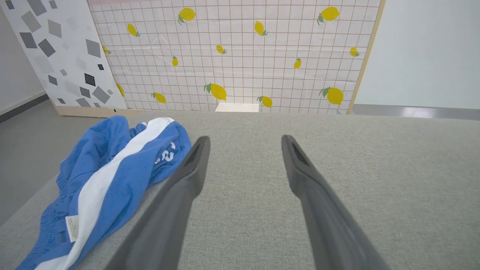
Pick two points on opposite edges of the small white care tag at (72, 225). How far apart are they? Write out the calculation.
Physical size ≈ 2.7 cm
Edge pixels: (72, 216), (72, 242)
Size in pixels = 242 − 216 = 26 px
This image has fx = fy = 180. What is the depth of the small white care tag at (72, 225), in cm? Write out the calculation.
Depth = focal length × physical size / size in pixels = 180 × 2.7 / 26 = 18.7 cm
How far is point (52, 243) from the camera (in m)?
0.192
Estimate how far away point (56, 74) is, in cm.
101.9
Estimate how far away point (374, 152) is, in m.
0.314
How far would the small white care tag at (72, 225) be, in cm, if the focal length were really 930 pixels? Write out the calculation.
Depth = focal length × physical size / size in pixels = 930 × 2.7 / 26 = 96.6 cm
